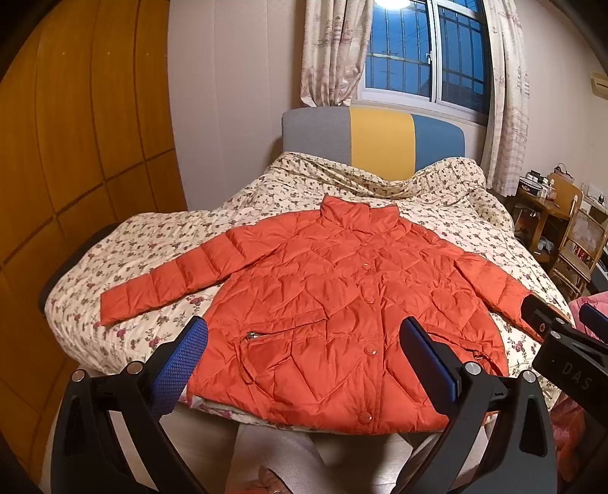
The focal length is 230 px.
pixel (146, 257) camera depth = 56.9 centimeters.
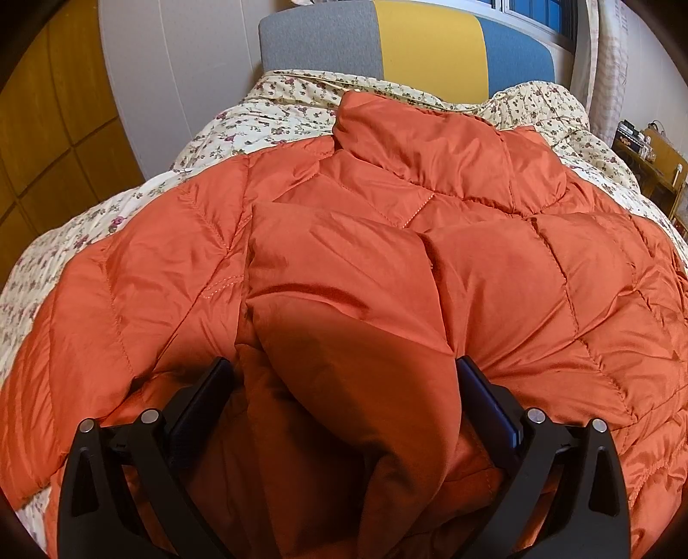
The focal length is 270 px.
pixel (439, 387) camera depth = 7.7 centimeters.
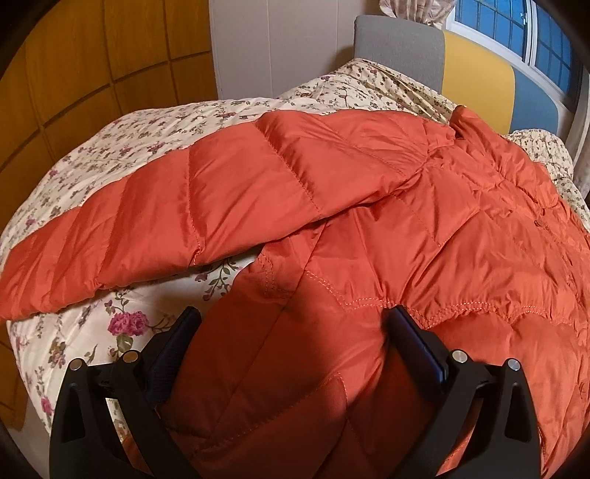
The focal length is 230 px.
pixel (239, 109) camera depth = 32.8 centimeters.
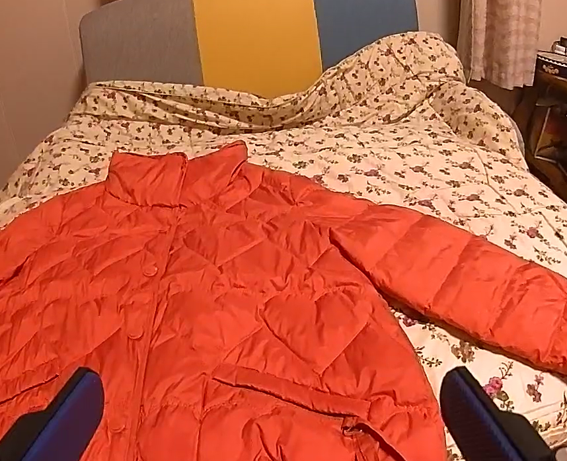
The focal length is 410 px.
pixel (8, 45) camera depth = 134.6 centimeters.
